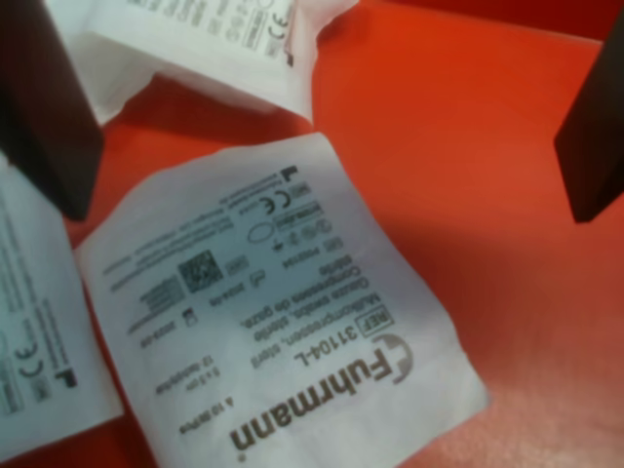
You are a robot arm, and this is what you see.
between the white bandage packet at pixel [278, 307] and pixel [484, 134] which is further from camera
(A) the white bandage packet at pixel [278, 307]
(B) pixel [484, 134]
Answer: (B)
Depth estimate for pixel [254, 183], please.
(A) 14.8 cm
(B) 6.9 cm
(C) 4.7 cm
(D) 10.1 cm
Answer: (A)
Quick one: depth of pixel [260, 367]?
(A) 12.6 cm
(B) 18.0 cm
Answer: (A)
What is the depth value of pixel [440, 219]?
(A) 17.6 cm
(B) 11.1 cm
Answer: (A)
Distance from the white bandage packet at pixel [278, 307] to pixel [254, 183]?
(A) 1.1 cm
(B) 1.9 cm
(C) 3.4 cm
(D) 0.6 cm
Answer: (C)
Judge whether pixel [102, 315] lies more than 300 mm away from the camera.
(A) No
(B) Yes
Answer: (A)
